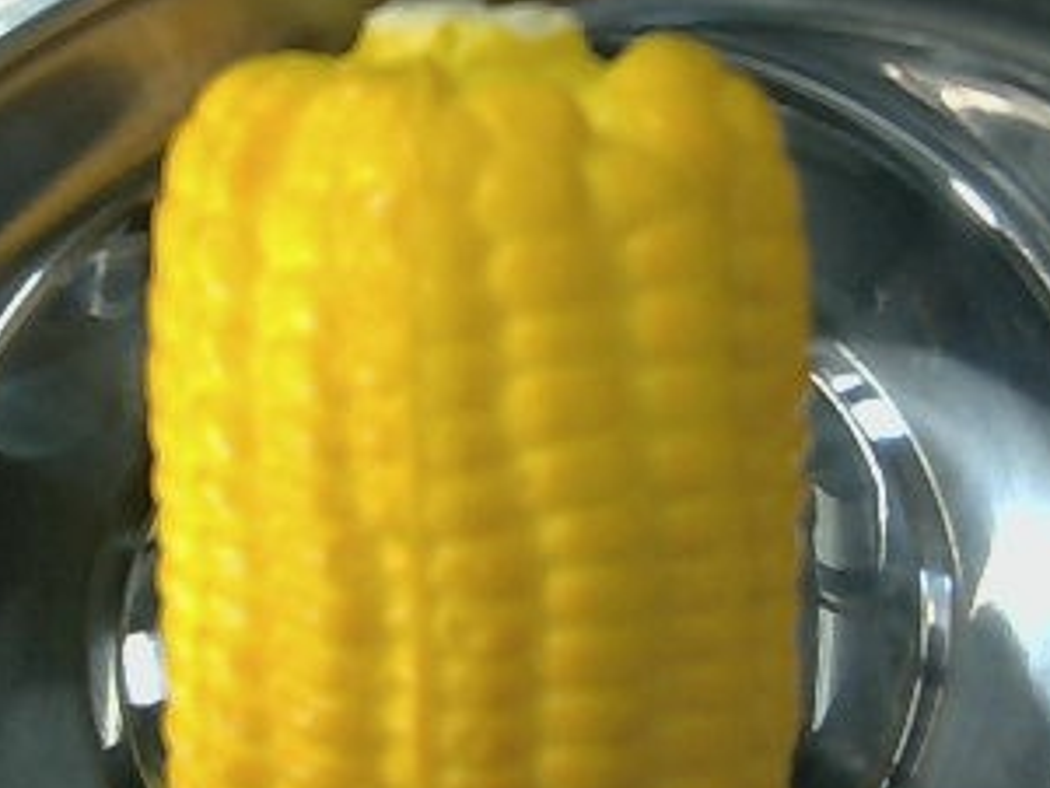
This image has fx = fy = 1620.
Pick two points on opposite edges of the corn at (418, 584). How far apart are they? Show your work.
Actual size ≈ 5.1 cm
Edges: (162, 584), (796, 584)
Size in pixels = 796 - 162 = 634 px
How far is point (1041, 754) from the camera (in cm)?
25.5
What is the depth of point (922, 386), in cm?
24.7
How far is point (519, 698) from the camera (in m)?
0.122
